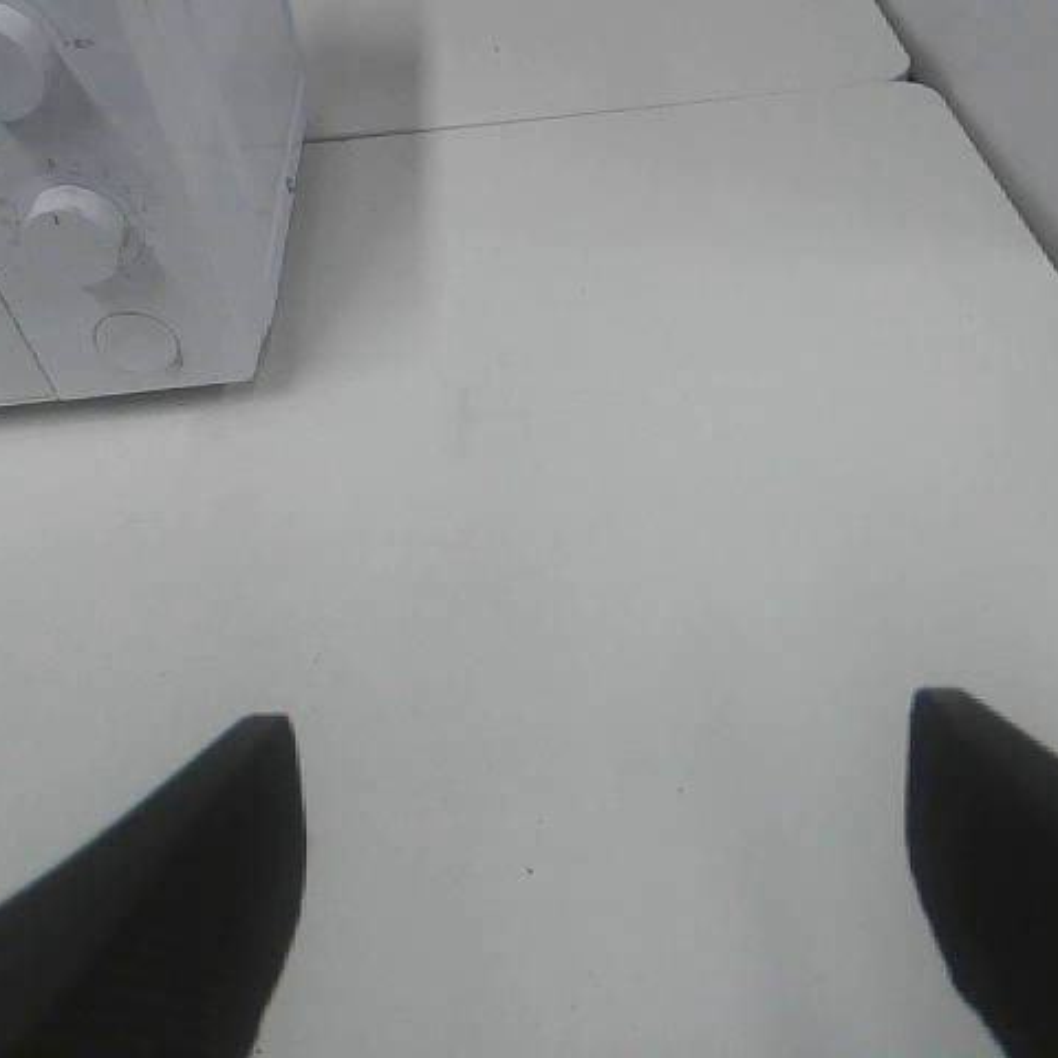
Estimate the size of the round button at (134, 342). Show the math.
Physical span: about 3.6 cm
Endpoints: (95, 342), (179, 342)
Span in pixels = 179 - 95 = 84 px
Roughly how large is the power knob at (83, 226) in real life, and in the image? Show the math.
Physical span: about 4.1 cm
Endpoints: (57, 281), (100, 194)
Span in pixels = sqrt((100 - 57)^2 + (281 - 194)^2) = 97 px
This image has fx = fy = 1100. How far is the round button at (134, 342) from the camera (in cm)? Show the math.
Depth = focal length * physical span / span in pixels = 1100 * 3.6 / 84 = 47.1 cm
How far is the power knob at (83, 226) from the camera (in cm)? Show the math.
Depth = focal length * physical span / span in pixels = 1100 * 4.1 / 97 = 46.5 cm
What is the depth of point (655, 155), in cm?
68.0
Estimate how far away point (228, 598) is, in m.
0.463
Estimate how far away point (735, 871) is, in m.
0.372
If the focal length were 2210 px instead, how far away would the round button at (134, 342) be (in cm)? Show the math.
Depth = focal length * physical span / span in pixels = 2210 * 3.6 / 84 = 94.7 cm
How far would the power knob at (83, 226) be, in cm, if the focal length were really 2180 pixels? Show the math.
Depth = focal length * physical span / span in pixels = 2180 * 4.1 / 97 = 92.1 cm
